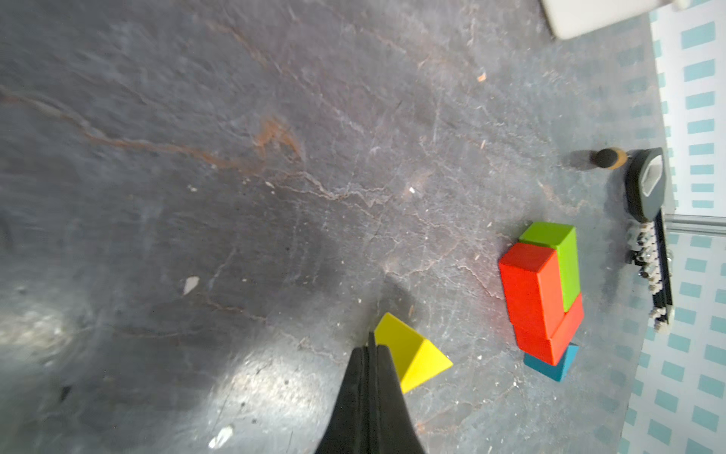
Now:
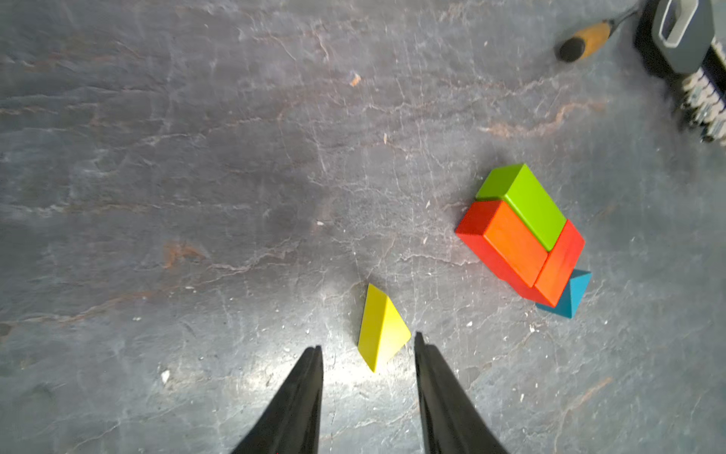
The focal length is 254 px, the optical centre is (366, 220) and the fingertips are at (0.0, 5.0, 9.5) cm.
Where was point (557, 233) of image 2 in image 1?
[572, 300]
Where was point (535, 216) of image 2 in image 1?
[566, 277]
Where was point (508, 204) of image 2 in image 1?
[556, 256]
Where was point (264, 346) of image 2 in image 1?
[314, 298]
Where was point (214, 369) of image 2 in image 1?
[252, 301]
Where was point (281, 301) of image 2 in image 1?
[349, 252]
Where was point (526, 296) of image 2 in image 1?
[526, 348]
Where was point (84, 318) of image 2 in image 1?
[124, 148]
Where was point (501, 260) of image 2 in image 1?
[535, 304]
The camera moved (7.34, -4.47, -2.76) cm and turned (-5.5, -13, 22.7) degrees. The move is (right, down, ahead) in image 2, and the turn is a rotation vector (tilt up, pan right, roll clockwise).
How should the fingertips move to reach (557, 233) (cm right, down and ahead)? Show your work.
In image 1: (572, 300)
Lens distortion: small
Without the rotation = (572, 300) rotated by (5.5, 13, -22.7) degrees = (703, 172)
Shift in x = 703 - 557 = 146 px
Pixels from centre = 703 - 366 = 337 px
Depth = (focal length · move right - pixels from centre · move ahead) / shift = (254 · 7.34 - 337 · (-2.76)) / 146 = (1864.36 - (-930.12)) / 146 = 2794.48 / 146 = 19.1 cm
Right of the camera = (x - centre x) · depth / focal length = (557 - 366) · 19.1 / 254 = 14.4 cm
Down from the camera = (y - centre y) · depth / focal length = (233 - 220) · 19.1 / 254 = 1.0 cm
Offset = (right, down, depth) - fingertips = (14.4, 1.0, 19.1) - (0.0, 5.0, 9.5) = (14.4, -4.0, 9.6) cm
Would the fingertips close on that exact spot? no
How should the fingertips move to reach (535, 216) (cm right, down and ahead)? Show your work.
In image 1: (566, 277)
Lens distortion: small
Without the rotation = (566, 277) rotated by (5.5, 13, -22.7) degrees = (684, 149)
Shift in x = 684 - 535 = 149 px
Pixels from centre = 684 - 366 = 318 px
Depth = (focal length · move right - pixels from centre · move ahead) / shift = (254 · 7.34 - 318 · (-2.76)) / 149 = (1864.36 - (-877.68)) / 149 = 2742.04 / 149 = 18.4 cm
Right of the camera = (x - centre x) · depth / focal length = (535 - 366) · 18.4 / 254 = 12.2 cm
Down from the camera = (y - centre y) · depth / focal length = (216 - 220) · 18.4 / 254 = -0.3 cm
Offset = (right, down, depth) - fingertips = (12.2, -0.3, 18.4) - (0.0, 5.0, 9.5) = (12.2, -5.3, 8.9) cm
Would the fingertips close on that exact spot? no
